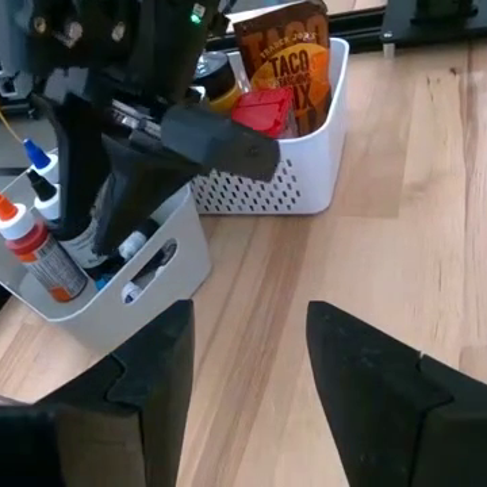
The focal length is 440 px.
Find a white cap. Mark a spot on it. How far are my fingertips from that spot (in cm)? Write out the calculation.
Where the fingertips would meet: at (253, 324), depth ≈ 11.0 cm
White cap: at (12, 227), depth ≈ 33.3 cm
Forward = object depth − fingertip depth = 33.3 − 11.0 = 22.3 cm
Right of the fingertips ≈ -16.3 cm
Down from the fingertips ≈ -3.4 cm
Total distance = √(forward² + right² + down²) = √(22.3² + (-16.3)² + (-3.4)²) = 27.8 cm
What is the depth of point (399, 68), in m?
0.473
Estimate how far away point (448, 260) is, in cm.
30.5
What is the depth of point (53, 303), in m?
0.397
